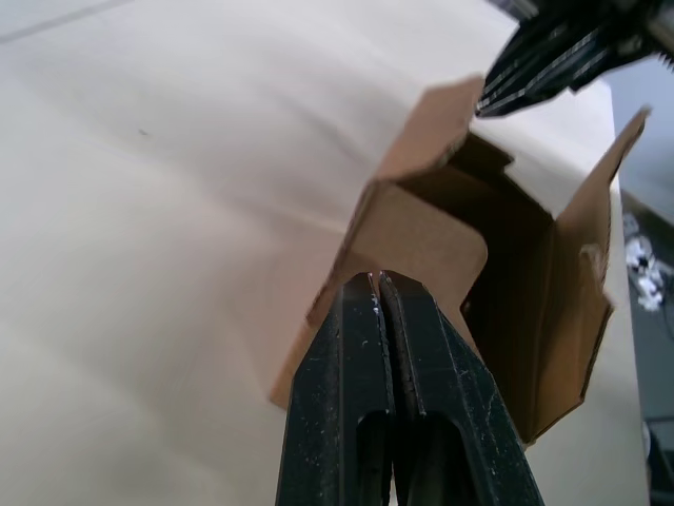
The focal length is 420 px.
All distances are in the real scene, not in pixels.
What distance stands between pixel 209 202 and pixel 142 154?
0.133 feet

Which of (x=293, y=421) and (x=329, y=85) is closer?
(x=293, y=421)

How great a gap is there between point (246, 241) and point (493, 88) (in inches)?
4.73

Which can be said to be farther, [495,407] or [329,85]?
[329,85]

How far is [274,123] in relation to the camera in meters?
0.243

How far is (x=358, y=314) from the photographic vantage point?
0.232ft

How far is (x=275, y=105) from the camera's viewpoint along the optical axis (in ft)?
0.826

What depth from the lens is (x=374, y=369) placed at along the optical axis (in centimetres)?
6.2

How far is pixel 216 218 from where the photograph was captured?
0.625ft

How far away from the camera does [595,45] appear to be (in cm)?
15.8

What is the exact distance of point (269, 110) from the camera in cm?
24.8

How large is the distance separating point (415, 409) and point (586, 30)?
166 mm

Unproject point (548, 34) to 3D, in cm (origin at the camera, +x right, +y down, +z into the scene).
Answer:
(8.0, -8.2, 15.4)

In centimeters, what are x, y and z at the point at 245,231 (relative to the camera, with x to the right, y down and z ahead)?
(-4.2, -0.9, 19.2)

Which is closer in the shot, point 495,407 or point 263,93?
point 495,407

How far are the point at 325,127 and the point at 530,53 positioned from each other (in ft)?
0.433

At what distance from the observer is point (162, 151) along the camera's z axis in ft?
0.661

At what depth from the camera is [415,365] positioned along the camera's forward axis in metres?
0.061

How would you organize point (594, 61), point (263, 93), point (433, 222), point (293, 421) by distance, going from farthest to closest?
1. point (263, 93)
2. point (594, 61)
3. point (433, 222)
4. point (293, 421)

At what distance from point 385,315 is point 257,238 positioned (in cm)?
12.7

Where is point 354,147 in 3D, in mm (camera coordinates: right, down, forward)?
(11, -65, 257)

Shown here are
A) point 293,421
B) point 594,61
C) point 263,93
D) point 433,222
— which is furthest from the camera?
point 263,93
